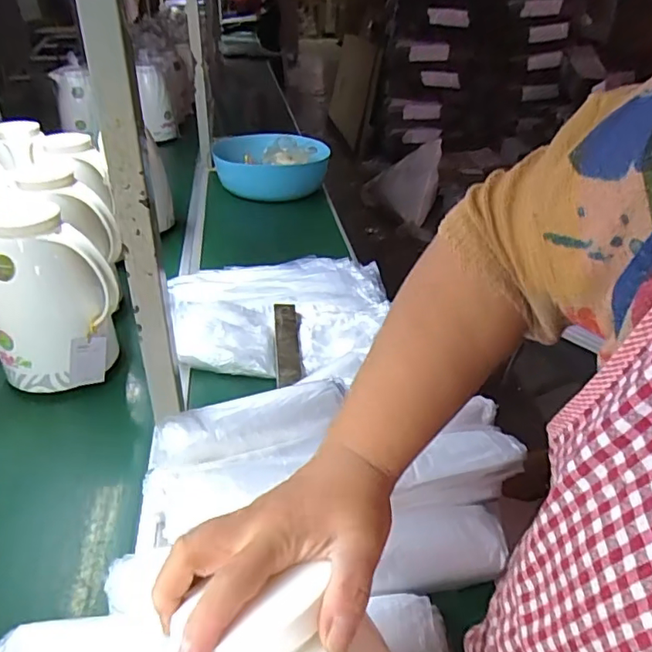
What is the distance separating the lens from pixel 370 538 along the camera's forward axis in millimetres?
289

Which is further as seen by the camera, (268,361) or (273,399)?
(268,361)

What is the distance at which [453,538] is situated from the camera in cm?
57.4

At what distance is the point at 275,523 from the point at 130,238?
316 millimetres

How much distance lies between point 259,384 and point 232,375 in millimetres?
44

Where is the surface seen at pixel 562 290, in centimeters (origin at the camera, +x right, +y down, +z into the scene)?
(13.7, -2.1, 31.5)

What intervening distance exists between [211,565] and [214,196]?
127.5cm

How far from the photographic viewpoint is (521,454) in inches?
24.50

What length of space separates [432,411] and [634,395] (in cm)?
14.0

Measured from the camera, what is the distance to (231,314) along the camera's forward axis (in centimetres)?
90.8

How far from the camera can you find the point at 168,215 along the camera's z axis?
4.331ft

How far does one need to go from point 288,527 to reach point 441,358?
0.458 feet

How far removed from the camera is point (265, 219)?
4.939ft

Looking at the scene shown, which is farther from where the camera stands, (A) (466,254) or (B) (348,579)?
(A) (466,254)

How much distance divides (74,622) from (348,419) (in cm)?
32.9

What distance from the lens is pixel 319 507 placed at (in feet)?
0.977

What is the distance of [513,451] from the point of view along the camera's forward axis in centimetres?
62.7

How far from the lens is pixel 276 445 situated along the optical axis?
0.620m

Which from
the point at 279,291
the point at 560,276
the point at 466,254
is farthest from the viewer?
the point at 279,291

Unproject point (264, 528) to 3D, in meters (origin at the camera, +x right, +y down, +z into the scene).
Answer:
(-0.032, 0.106, 0.289)

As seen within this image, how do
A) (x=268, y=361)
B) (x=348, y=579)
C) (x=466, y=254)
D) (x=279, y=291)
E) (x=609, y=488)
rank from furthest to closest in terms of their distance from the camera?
(x=279, y=291)
(x=268, y=361)
(x=466, y=254)
(x=348, y=579)
(x=609, y=488)

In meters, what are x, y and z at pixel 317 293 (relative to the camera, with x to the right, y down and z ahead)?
(-0.017, -0.061, 1.020)
